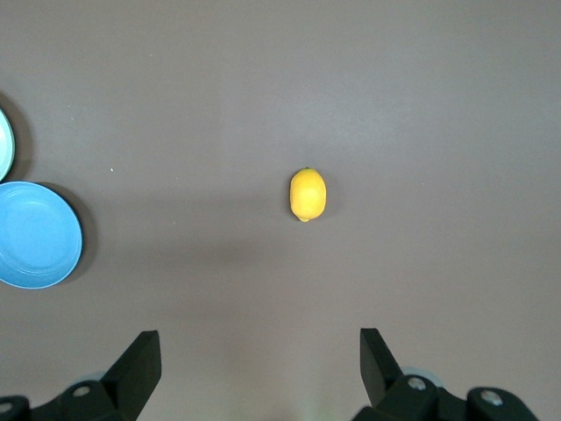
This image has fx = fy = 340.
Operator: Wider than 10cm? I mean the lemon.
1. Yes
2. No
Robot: 2. No
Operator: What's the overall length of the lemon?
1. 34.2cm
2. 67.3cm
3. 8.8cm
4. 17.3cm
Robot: 3. 8.8cm
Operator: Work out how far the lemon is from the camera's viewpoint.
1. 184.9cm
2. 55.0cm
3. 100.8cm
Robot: 2. 55.0cm
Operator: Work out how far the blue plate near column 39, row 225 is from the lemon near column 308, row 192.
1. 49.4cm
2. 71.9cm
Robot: 1. 49.4cm
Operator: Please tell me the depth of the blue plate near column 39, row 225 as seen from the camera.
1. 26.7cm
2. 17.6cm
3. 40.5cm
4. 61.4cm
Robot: 4. 61.4cm
